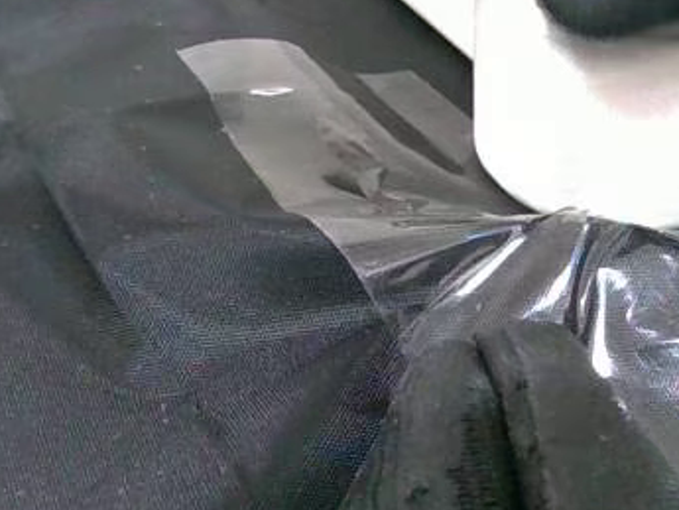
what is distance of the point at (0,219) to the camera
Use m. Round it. 0.14 m
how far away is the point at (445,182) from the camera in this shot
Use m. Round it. 0.14 m
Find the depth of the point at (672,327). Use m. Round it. 0.11 m
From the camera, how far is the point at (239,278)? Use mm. 125 mm
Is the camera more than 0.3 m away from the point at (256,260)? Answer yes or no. no
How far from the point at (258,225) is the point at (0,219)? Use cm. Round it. 5 cm
